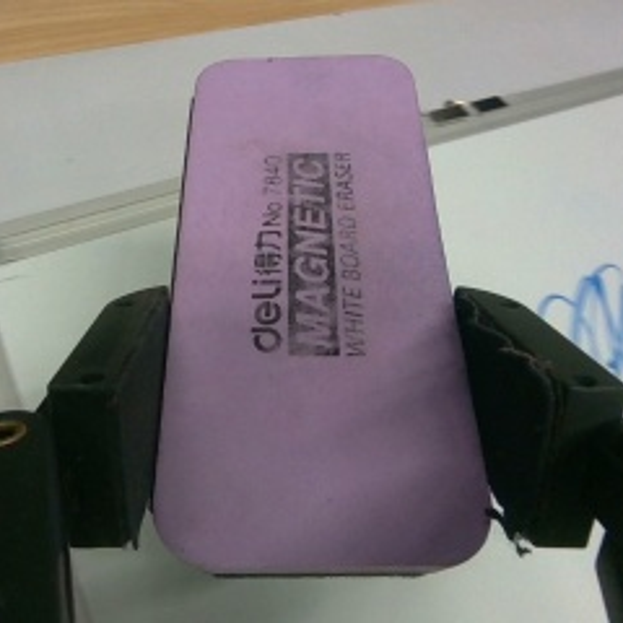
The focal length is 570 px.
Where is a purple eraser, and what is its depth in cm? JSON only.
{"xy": [323, 478], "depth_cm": 8.2}
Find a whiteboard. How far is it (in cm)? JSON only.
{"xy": [621, 206], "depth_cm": 24.3}
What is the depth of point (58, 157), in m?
0.23
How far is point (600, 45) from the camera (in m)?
0.34
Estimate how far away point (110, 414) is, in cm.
6.9
